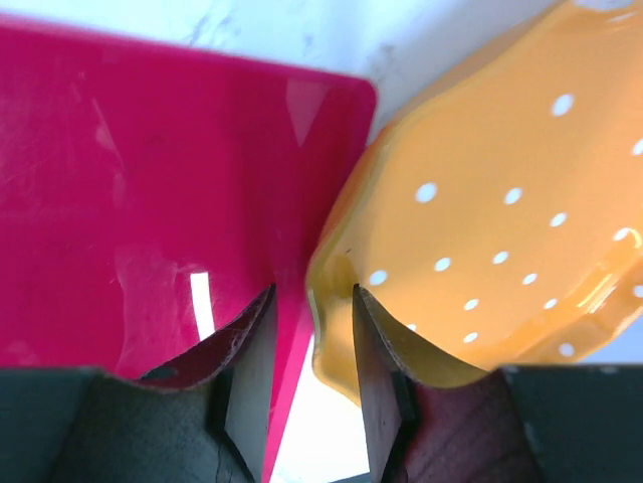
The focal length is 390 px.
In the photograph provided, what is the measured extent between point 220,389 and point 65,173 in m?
0.076

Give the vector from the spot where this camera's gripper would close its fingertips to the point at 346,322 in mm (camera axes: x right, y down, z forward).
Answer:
(12, 11, 9)

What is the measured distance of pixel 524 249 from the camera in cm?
17.1

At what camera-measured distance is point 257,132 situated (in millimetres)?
113

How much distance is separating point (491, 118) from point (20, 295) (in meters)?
0.157

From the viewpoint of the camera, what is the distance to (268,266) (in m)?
0.142

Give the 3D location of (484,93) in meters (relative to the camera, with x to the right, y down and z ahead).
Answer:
(0.051, -0.046, 0.122)

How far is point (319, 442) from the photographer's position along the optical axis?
23.8 cm

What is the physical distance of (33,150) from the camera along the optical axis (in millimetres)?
97

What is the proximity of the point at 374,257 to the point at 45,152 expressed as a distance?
105 mm

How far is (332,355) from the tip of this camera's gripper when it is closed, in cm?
2.7

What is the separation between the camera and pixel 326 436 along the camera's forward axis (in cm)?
23.5

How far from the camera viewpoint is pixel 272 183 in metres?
0.124

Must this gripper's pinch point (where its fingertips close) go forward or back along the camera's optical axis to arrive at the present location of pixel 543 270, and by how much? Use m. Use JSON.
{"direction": "forward", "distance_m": 0.034}

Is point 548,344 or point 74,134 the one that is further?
point 548,344

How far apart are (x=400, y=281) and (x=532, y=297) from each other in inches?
3.27

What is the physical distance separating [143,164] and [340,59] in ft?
0.204

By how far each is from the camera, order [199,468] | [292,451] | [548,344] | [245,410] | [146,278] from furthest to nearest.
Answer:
[292,451] > [548,344] > [146,278] > [245,410] > [199,468]

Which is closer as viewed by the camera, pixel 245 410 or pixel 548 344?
pixel 245 410

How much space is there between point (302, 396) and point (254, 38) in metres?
0.167

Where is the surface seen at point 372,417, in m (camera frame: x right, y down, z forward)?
(0.012, 0.041, 0.092)

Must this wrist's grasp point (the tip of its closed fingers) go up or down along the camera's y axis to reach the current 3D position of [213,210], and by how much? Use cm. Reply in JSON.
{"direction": "up", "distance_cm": 3.1}

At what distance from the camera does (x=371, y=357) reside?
3.64 inches

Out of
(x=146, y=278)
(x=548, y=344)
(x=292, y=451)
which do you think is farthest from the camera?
(x=292, y=451)

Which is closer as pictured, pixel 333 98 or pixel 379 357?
pixel 379 357

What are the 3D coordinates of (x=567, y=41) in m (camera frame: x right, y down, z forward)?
(0.077, -0.062, 0.120)

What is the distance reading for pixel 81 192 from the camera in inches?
4.18
